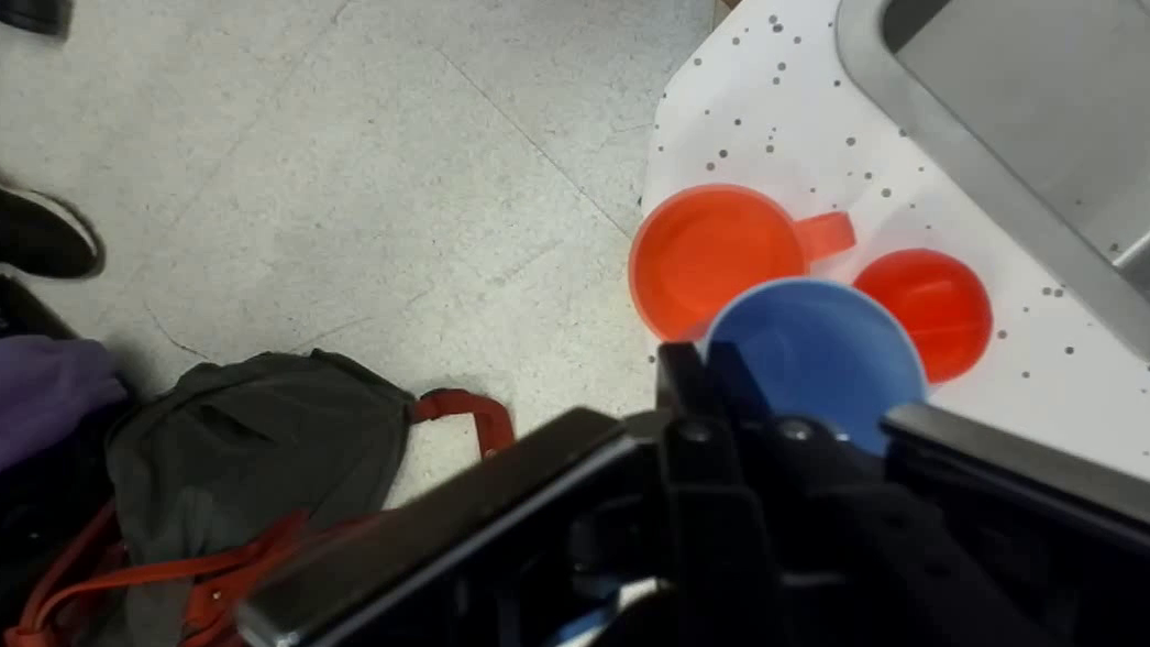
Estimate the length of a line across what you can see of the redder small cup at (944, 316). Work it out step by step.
Actual size ≈ 4.5 cm
Endpoints: (894, 252), (978, 360)
Apparent size = √((978 - 894)² + (360 - 252)²) = 137 px
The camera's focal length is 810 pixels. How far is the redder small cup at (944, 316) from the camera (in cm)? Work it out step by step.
Distance from the camera = focal length × actual size / apparent size = 810 × 4.5 / 137 = 26.6 cm
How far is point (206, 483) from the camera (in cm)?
65.2
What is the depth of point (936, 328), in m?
0.264
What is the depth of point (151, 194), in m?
0.937
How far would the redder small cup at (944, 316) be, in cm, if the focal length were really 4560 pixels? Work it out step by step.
Distance from the camera = focal length × actual size / apparent size = 4560 × 4.5 / 137 = 149.8 cm
